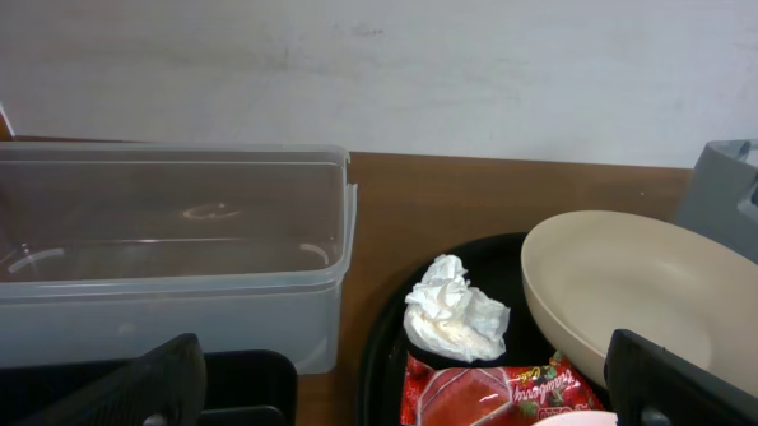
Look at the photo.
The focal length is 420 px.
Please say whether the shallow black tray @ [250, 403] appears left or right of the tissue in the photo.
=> left
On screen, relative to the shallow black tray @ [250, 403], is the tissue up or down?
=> up
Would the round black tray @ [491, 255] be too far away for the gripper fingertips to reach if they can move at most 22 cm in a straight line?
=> yes
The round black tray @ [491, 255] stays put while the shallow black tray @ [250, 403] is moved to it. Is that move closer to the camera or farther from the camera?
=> farther
